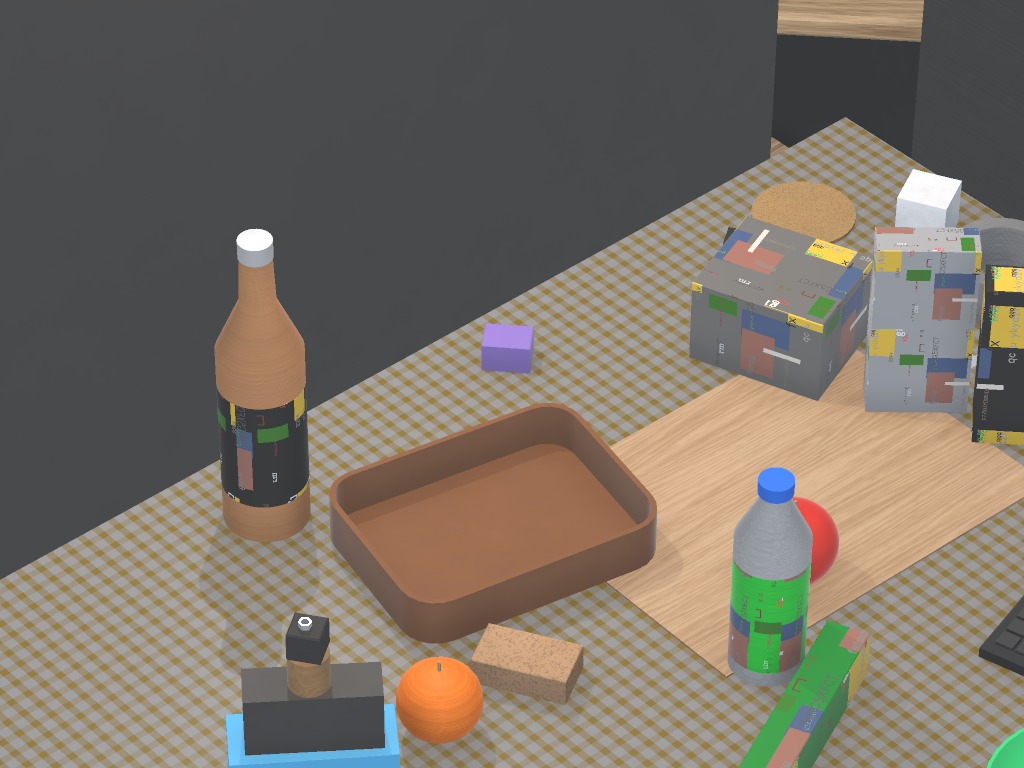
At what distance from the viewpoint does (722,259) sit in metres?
3.77

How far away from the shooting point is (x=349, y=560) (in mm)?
3581

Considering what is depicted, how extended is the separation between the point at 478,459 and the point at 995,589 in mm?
468

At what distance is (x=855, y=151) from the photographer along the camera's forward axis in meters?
4.05

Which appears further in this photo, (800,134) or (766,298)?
(800,134)

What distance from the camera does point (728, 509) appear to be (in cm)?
364.2

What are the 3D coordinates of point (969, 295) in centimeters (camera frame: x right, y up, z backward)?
(40.0, 7.7, -365.6)

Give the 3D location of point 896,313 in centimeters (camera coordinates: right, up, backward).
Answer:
(33.7, 6.2, -367.0)

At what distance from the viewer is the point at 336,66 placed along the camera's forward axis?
12.175 feet

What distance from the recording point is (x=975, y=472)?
3.68 metres

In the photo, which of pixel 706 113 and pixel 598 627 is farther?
pixel 706 113

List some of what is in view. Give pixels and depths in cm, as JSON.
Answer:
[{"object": "bottle", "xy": [262, 405], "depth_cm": 351.1}, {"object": "coaster", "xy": [807, 210], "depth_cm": 396.8}]

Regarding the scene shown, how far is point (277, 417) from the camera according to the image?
3.52 metres

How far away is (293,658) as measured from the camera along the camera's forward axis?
3.28 m

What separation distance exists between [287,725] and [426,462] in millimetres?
397

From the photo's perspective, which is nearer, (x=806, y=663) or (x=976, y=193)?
(x=806, y=663)

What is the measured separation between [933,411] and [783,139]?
4.889 feet

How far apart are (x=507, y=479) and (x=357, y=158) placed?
1.126 feet
